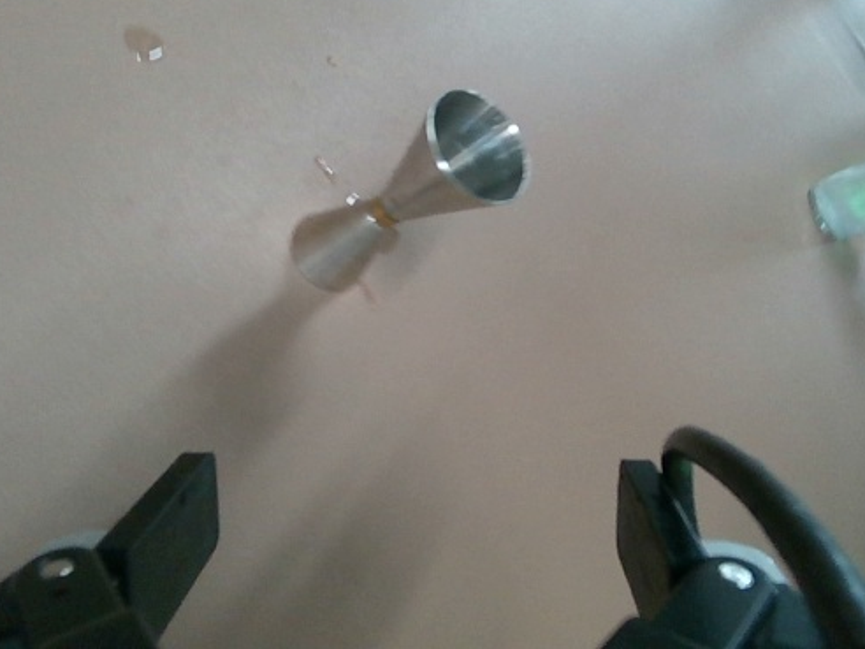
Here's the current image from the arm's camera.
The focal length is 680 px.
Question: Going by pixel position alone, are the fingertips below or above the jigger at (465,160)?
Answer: below

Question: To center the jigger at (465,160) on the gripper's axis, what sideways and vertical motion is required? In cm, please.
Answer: right: 1.2 centimeters / up: 8.2 centimeters

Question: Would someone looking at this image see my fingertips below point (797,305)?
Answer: yes

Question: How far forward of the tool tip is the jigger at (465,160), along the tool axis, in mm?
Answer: 120 millimeters

